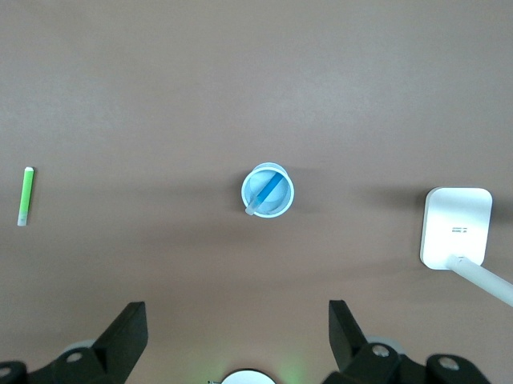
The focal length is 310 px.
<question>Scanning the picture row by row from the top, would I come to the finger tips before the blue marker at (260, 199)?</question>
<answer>No.</answer>
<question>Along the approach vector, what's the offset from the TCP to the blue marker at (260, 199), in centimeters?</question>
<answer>42.5 centimeters.</answer>
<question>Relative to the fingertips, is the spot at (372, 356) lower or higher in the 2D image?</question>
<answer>Lower.</answer>
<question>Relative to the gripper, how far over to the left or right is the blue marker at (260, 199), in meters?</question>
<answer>0.020 meters to the right.</answer>
